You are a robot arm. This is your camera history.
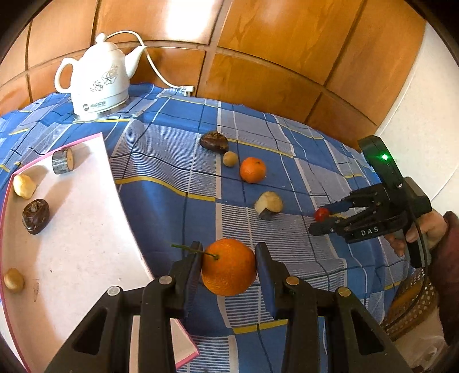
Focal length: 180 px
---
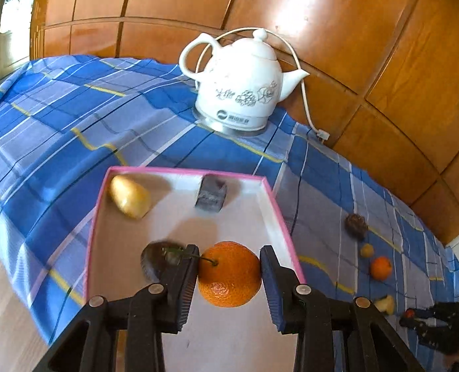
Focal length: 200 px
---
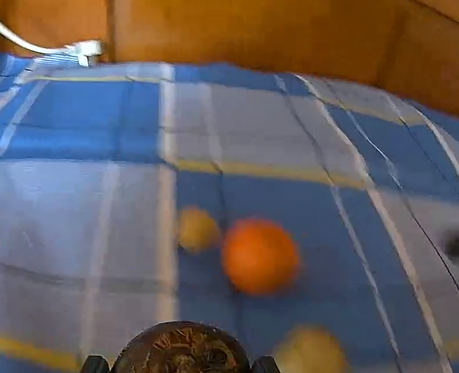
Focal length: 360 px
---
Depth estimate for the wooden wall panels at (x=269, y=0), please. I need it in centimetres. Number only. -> 42.4
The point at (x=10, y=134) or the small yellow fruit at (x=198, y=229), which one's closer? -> small yellow fruit at (x=198, y=229)
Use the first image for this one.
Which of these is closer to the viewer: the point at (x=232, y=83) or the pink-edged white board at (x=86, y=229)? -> pink-edged white board at (x=86, y=229)
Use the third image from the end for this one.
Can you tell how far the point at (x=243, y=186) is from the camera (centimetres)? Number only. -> 26.1
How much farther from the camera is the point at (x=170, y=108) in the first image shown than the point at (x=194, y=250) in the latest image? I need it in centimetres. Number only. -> 15.1
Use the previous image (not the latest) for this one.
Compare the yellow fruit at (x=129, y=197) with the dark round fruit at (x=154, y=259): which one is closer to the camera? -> dark round fruit
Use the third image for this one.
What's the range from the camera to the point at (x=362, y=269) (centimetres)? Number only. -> 22.5
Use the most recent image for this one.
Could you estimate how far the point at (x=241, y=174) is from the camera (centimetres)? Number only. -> 27.5
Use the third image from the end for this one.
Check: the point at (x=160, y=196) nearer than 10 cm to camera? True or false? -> false
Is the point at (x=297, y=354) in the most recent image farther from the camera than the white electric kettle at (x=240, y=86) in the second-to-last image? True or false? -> false
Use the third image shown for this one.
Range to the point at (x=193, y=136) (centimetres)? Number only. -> 30.2
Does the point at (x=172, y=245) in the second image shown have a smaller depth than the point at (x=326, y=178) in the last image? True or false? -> true
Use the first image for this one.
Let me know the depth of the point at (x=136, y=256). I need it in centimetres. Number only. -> 14.9
